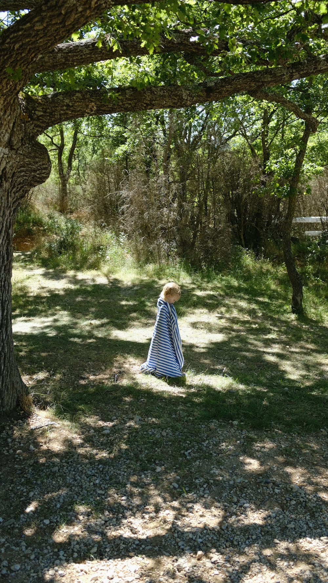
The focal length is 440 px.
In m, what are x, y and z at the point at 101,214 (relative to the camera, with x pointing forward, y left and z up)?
(16.81, 2.39, 2.92)

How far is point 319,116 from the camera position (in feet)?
35.0

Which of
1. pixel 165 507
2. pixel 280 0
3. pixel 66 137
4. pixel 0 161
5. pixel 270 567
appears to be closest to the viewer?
pixel 270 567

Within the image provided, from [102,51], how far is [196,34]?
1.78m

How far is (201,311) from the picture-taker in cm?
991

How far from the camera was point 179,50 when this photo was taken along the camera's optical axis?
6539 mm

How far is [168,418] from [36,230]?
13927mm

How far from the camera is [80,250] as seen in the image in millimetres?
14164

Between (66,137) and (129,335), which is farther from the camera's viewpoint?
(66,137)

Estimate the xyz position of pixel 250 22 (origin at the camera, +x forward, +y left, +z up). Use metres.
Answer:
(6.61, -1.29, 4.01)

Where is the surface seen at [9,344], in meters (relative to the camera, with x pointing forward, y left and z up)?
(4.72, 1.65, -0.57)

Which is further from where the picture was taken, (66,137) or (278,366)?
(66,137)

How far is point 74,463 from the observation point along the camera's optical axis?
4188 mm

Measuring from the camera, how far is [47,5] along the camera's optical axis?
12.0 feet

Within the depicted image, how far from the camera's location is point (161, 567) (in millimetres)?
3070

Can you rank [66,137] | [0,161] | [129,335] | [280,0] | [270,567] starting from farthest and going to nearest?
[66,137] → [129,335] → [280,0] → [0,161] → [270,567]

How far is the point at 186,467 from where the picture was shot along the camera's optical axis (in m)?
4.24

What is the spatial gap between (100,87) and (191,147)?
778cm

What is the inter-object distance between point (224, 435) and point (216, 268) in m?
8.31

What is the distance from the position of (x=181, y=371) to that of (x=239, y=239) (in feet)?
28.4

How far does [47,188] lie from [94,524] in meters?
19.2

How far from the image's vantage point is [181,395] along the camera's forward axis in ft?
19.1

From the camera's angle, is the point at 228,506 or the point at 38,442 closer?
the point at 228,506
